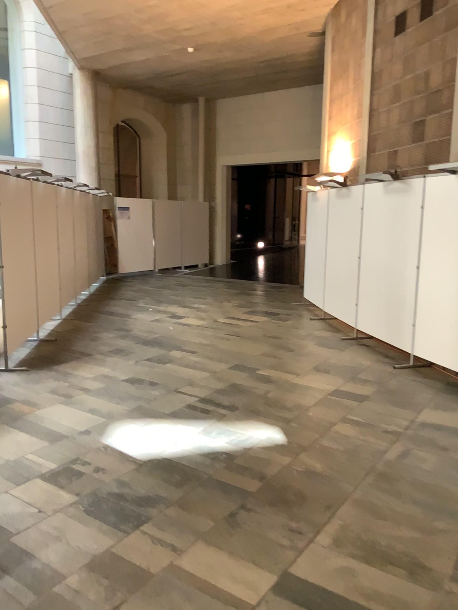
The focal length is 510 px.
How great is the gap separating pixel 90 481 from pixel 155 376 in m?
1.86

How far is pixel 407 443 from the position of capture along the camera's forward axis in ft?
11.6

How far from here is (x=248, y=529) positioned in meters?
2.56

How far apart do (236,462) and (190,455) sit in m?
0.31

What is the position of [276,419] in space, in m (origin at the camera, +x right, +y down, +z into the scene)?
(0.38, 0.94, 3.92)

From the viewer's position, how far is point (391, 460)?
10.8 ft

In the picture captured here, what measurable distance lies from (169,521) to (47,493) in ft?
2.49

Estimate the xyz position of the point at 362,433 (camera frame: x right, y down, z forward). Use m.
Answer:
(0.97, 0.98, 3.67)

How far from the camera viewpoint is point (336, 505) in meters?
2.78

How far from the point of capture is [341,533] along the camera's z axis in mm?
2531

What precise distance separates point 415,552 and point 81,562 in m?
1.55

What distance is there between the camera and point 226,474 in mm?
3117

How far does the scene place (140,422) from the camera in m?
3.85

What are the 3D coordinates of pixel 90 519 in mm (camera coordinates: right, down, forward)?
(-709, 1142, 2619)

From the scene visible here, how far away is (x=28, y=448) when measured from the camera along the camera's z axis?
341cm

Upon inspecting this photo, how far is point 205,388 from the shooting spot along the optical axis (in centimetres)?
456
